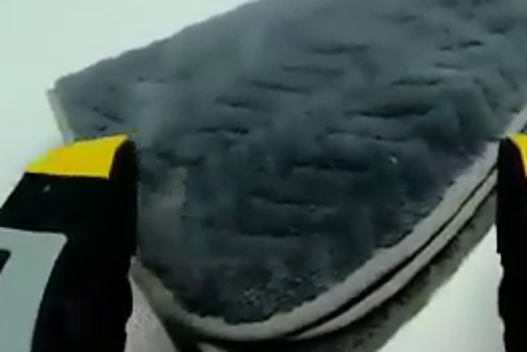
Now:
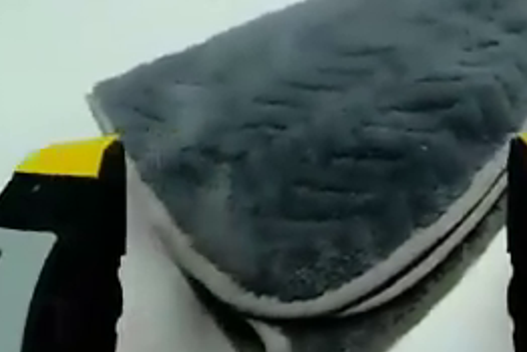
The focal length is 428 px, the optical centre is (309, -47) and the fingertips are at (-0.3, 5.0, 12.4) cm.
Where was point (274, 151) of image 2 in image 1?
[231, 158]
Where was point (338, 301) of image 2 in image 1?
[291, 324]
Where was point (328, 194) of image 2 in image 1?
[286, 206]
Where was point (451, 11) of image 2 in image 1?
[431, 6]
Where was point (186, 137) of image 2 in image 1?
[144, 139]
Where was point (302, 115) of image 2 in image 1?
[264, 119]
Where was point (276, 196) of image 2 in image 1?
[232, 206]
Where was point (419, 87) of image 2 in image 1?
[392, 91]
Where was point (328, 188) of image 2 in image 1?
[286, 200]
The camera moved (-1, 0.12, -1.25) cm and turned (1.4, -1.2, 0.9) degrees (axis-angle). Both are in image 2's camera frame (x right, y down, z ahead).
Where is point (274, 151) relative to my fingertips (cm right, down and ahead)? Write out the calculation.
Match in image 1: (231, 158)
Lens distortion: too large to triangulate
Estimated depth: about 15.2 cm
Right of the camera: about -1.3 cm
Down from the camera: about 7.6 cm
From the fingertips = (right, down, depth) - fingertips = (-1.3, 7.6, 15.2) - (-0.3, 5.0, 12.4) = (-1.0, 2.6, 2.8) cm
Between the fingers? no
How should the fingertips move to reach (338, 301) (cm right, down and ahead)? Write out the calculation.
Match in image 1: (291, 324)
Lens distortion: too large to triangulate
Estimated depth: about 9.1 cm
Right of the camera: about 0.8 cm
Down from the camera: about 9.9 cm
From the fingertips = (right, down, depth) - fingertips = (0.8, 9.9, 9.1) - (-0.3, 5.0, 12.4) = (1.1, 4.9, -3.3) cm
Between the fingers? no
